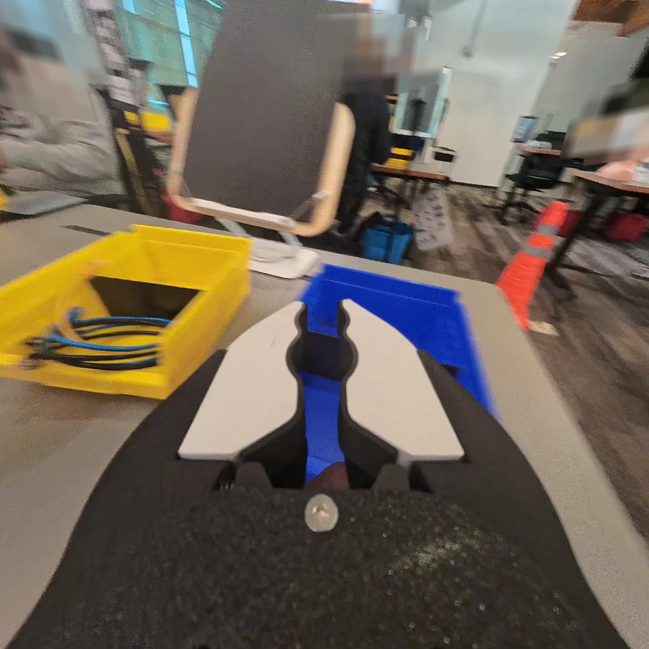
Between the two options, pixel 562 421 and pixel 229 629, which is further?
pixel 562 421

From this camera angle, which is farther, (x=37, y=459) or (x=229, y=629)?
(x=37, y=459)

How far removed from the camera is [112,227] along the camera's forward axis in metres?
0.725

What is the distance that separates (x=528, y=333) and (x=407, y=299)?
1.695 metres

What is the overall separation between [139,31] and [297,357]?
746.3cm

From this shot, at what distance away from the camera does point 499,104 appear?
495.1cm

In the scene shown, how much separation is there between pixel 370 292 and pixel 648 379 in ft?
6.431

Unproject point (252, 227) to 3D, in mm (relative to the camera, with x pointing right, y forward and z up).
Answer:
(-722, 2723, 968)

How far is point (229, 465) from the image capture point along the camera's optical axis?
0.201ft

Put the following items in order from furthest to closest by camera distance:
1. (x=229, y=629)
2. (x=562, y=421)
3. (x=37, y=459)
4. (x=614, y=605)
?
(x=562, y=421) → (x=37, y=459) → (x=614, y=605) → (x=229, y=629)

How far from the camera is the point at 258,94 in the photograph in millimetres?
511

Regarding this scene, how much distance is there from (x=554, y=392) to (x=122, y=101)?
1.490 meters

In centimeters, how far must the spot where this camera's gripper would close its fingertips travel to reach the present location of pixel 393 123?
188.2

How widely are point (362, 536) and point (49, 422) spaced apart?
39.7 cm

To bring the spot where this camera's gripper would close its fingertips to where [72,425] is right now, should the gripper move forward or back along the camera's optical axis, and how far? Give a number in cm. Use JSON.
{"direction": "forward", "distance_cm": 15.0}

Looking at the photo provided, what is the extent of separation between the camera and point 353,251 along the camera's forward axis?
2.399 meters

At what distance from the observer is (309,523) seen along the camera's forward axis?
0.049m

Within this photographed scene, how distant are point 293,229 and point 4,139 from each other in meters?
1.158

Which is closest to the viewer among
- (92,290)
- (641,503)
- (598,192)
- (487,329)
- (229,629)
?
(229,629)

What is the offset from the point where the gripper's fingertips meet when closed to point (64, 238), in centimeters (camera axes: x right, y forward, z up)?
(-61.9, 50.5, 19.6)

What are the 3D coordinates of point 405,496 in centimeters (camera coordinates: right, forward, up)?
(1.5, 5.2, -3.3)

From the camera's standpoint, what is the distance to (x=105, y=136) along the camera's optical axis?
1.072 m

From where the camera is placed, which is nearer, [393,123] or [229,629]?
[229,629]

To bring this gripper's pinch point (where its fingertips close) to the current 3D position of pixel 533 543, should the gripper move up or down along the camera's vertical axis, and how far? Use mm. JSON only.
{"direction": "down", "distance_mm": 49}

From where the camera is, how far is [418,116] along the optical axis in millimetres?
1519

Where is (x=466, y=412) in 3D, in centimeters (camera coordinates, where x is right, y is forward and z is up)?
(3.8, 7.3, -2.4)

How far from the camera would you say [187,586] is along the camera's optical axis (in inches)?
1.61
